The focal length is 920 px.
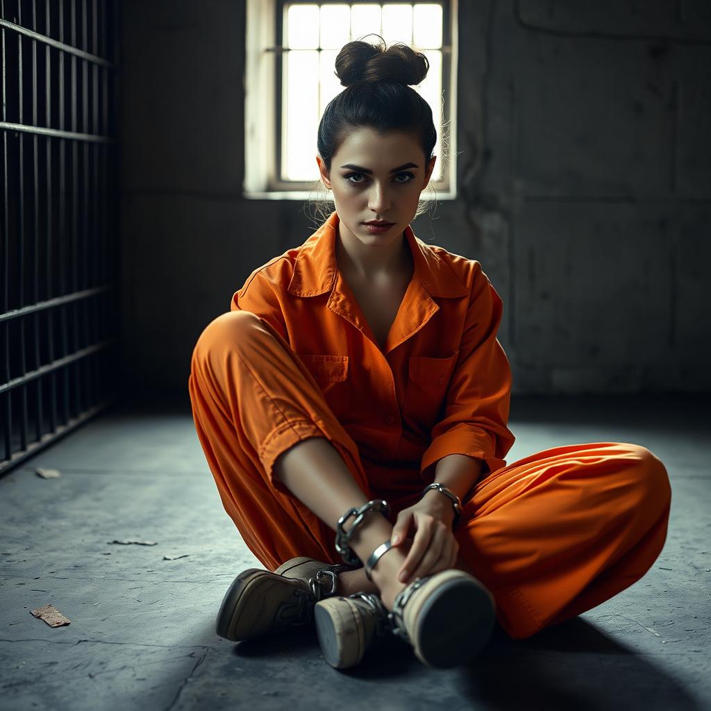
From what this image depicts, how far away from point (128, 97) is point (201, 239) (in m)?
0.74

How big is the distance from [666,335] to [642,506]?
9.69 feet

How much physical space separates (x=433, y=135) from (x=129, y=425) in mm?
2249

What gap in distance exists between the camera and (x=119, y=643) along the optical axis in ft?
5.75

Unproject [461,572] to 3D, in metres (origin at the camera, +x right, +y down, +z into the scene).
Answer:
(0.17, 0.35, 1.47)

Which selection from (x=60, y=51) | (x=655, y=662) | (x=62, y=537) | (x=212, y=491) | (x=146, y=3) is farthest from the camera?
(x=146, y=3)

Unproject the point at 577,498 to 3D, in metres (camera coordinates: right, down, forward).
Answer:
(0.40, 0.26, 1.67)

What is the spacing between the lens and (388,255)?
2.03 m

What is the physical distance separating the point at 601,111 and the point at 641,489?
9.96 ft

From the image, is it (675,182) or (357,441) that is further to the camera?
(675,182)

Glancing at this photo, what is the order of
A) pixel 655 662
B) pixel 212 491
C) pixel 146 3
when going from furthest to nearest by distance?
1. pixel 146 3
2. pixel 212 491
3. pixel 655 662

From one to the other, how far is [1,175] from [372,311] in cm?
244

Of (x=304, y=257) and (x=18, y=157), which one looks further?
(x=18, y=157)

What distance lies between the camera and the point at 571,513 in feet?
5.50

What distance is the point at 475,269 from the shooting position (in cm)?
204

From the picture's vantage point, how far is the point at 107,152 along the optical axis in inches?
166

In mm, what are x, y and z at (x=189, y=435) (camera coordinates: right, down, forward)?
(-655, 317, 3643)

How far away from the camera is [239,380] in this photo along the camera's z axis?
1691mm

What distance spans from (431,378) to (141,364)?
2803 millimetres

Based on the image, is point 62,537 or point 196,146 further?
point 196,146

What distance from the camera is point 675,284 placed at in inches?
173

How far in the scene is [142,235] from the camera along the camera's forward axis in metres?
4.39

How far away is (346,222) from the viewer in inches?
75.1
